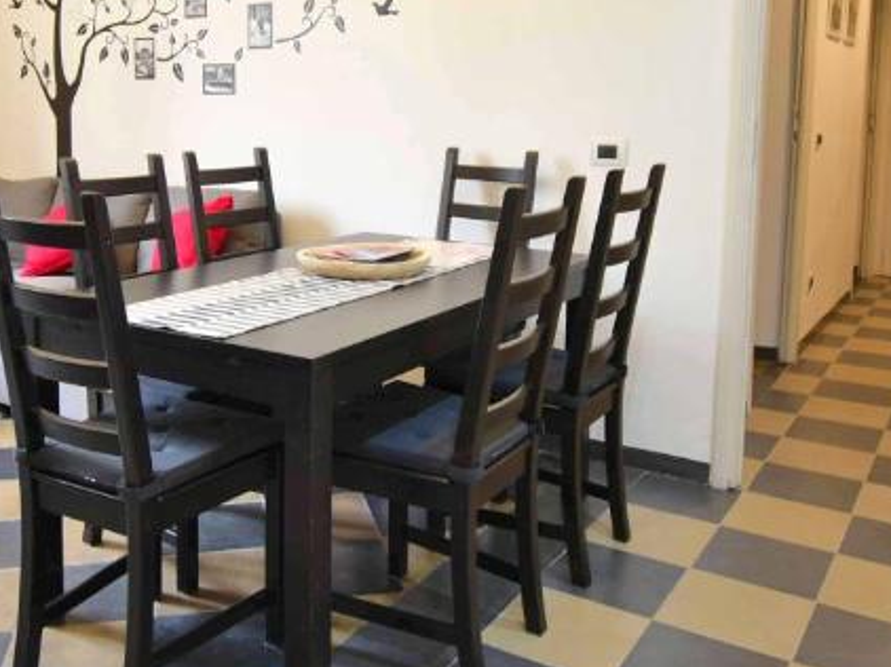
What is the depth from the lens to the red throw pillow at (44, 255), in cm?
377.0
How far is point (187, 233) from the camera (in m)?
3.531
